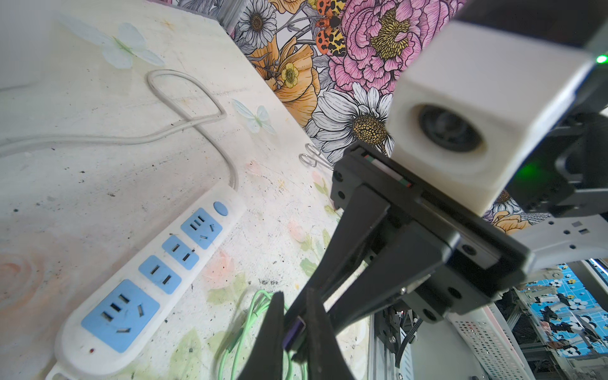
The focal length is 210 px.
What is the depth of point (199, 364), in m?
0.19
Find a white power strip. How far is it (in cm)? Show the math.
Location: (148, 282)
Edge pixels: (122, 266), (168, 314)
Span in the image = sqrt((168 - 122)^2 + (314 - 266)^2) = 66 px
Actual span: about 5.1 cm
Depth = focal length * actual span / span in the image = 210 * 5.1 / 66 = 16.2 cm
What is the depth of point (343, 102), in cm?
63.6
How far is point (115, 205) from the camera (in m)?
0.21
